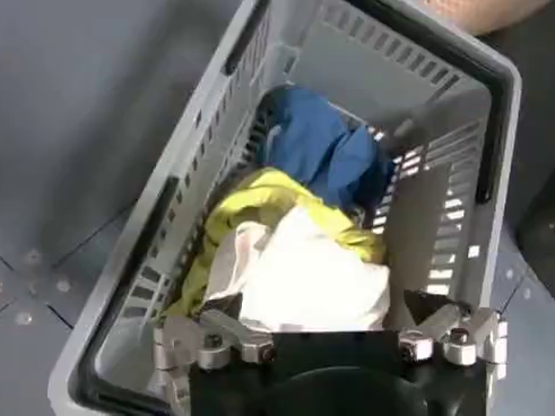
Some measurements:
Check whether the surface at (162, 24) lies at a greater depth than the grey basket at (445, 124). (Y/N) Y
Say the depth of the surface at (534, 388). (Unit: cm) around 57.9 centimeters
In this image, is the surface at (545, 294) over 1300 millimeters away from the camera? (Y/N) N
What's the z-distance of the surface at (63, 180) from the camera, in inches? around 19.7 inches
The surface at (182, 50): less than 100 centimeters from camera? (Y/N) Y
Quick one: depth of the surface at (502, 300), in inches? around 23.9 inches
